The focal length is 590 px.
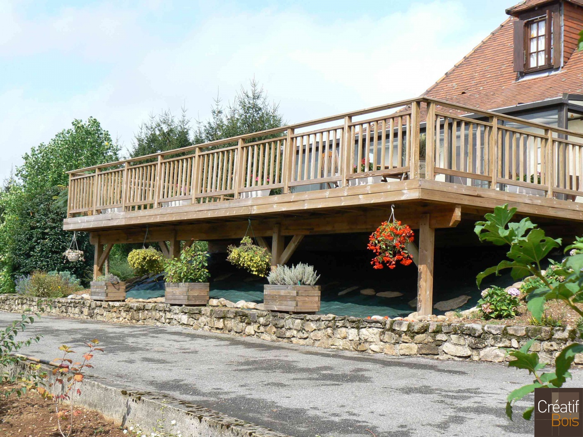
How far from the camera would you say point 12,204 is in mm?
22938

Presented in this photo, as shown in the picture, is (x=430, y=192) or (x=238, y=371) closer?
(x=238, y=371)

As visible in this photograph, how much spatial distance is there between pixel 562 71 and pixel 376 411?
473 inches

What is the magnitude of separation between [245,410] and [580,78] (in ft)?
38.7

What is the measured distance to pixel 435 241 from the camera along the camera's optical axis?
12320 mm

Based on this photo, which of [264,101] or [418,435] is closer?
[418,435]

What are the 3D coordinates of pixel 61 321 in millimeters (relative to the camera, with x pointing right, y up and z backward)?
(-5226, -2342, -13500)

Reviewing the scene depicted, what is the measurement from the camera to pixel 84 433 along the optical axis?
461 centimetres

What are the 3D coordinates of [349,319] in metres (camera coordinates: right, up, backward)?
(0.86, -1.50, -8.85)

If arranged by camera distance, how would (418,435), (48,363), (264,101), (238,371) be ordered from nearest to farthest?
1. (418,435)
2. (48,363)
3. (238,371)
4. (264,101)

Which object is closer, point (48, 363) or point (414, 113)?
point (48, 363)

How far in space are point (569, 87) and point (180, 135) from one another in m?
17.2

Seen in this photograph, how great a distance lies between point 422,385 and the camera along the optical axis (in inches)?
243

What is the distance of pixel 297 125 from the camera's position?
10.4 metres

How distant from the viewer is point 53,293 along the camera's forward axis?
16.8 meters

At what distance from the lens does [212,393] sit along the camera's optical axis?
5797mm

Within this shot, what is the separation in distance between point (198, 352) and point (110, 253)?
1964cm

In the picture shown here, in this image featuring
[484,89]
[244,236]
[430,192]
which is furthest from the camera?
[484,89]

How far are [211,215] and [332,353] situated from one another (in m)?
4.55

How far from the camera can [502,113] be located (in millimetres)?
13461

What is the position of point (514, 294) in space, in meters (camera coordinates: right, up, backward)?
(3.14, -1.06, -8.35)

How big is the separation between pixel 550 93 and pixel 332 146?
6.19 m

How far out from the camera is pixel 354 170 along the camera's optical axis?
974 cm
